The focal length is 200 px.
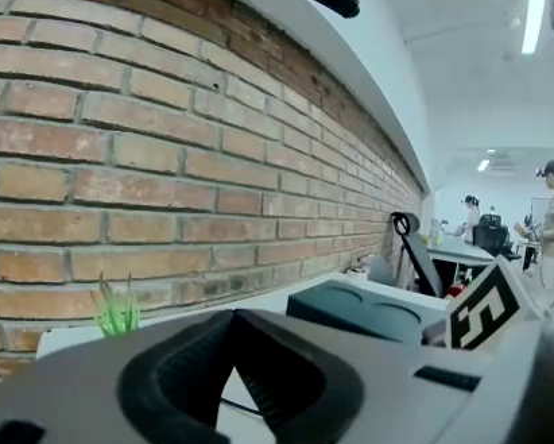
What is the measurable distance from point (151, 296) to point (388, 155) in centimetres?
140.1

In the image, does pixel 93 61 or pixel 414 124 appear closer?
pixel 93 61

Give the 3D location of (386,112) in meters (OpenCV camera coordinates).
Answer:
(0.500, -0.468, 0.814)

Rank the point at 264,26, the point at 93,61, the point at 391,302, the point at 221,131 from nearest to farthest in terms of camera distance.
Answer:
1. the point at 93,61
2. the point at 391,302
3. the point at 221,131
4. the point at 264,26

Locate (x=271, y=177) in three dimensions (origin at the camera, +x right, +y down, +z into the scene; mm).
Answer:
(-11, -101, 459)

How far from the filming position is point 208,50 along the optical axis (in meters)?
0.305

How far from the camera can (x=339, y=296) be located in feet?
1.117

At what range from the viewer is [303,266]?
23.30 inches

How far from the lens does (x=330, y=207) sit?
67.6 centimetres

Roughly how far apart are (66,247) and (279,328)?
0.296 meters

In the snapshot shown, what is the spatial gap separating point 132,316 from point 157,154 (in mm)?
236

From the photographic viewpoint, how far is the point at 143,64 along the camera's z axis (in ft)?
0.741

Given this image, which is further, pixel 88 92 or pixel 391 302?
pixel 391 302

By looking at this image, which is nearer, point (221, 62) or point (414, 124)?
point (221, 62)

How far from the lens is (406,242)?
109.0cm

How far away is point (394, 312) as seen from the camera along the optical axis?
287 mm

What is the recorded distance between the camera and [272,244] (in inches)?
19.04

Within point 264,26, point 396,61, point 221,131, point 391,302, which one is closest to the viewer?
point 391,302

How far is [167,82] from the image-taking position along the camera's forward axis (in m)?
0.262

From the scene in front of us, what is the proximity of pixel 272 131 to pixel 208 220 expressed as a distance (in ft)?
0.850

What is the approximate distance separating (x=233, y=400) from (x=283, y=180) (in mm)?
433

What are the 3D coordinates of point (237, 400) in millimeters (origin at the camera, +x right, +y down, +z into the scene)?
(-32, 192, 178)

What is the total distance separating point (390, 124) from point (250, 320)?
1.149 metres
